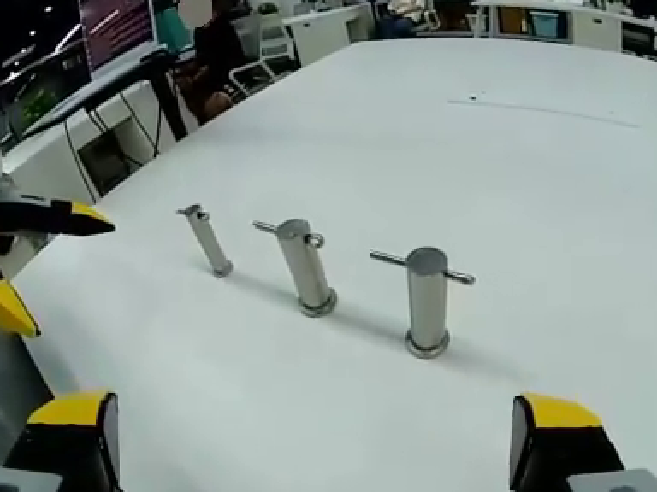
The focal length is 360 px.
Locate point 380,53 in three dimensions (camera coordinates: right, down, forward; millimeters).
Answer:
(146, -503, 852)

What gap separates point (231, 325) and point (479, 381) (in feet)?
0.543

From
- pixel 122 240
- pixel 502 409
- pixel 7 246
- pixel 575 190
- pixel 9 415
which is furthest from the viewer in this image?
pixel 7 246

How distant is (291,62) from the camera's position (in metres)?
3.358

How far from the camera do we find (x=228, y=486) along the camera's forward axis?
0.500 ft

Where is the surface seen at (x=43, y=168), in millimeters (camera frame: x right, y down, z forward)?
(-1486, -411, 1440)

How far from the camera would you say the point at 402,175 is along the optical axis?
349mm

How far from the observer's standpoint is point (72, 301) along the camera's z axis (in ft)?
0.999

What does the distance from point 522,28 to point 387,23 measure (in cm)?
213.0

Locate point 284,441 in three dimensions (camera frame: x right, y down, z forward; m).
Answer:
(-0.021, 0.103, 0.170)

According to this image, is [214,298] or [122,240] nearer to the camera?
[214,298]

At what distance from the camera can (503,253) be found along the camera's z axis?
0.240m

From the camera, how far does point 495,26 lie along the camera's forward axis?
3807 mm

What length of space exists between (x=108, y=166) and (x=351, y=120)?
8.080 feet

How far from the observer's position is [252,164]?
44.7 cm

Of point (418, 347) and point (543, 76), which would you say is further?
point (543, 76)

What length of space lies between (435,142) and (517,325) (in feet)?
0.846

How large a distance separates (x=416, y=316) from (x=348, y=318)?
5.8 centimetres

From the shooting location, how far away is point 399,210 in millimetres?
306

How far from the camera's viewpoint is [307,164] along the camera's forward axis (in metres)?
0.412

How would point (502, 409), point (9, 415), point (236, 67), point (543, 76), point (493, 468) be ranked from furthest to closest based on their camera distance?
point (236, 67) > point (543, 76) > point (9, 415) > point (502, 409) > point (493, 468)

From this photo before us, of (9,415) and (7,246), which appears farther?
(7,246)

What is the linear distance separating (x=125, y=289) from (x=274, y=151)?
0.263m
